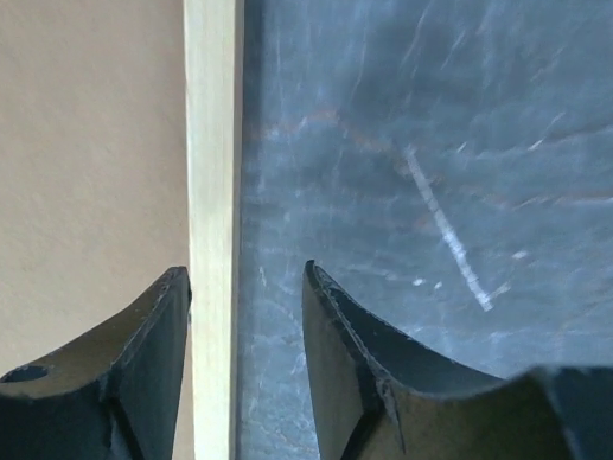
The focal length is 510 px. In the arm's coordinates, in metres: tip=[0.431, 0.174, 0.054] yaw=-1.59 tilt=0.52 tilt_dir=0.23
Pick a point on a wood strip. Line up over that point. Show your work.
Wood strip: at (216, 56)
Going straight down, the gripper lands at: (261, 222)
Offset right in the image ≈ -0.012 m
Offset up in the image ≈ 0.059 m
Image right, in the arm's axes = (cos(yaw), sin(yaw)) = (cos(-1.59), sin(-1.59)) = (-0.019, -1.000)
Image up, in the arm's axes = (-sin(yaw), cos(yaw)) = (1.000, -0.019)
Move = offset right · image right + offset up · image up = -0.012 · (-0.019, -1.000) + 0.059 · (1.000, -0.019) = (0.059, 0.011) m
Goal = tip + move = (0.431, 0.174) + (0.059, 0.011) = (0.490, 0.185) m
Distance to move = √(0.059² + 0.011²) = 0.060 m
Already lined up (within 0.02 m)? 0.060 ≥ 0.02, so no
